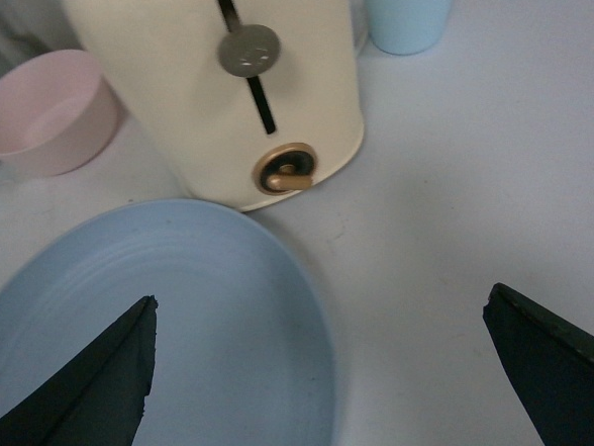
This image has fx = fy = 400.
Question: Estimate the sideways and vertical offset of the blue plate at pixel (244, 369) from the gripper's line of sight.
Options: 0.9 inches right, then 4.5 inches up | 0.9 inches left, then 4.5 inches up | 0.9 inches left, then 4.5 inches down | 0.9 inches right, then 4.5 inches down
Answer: 0.9 inches left, then 4.5 inches down

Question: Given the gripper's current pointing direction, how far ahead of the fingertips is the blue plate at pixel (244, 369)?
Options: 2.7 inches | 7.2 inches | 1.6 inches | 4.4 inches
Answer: 2.7 inches

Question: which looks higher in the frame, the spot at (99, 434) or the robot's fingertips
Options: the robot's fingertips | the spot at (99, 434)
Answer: the robot's fingertips

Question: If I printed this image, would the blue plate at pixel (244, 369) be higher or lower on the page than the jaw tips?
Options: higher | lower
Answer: lower

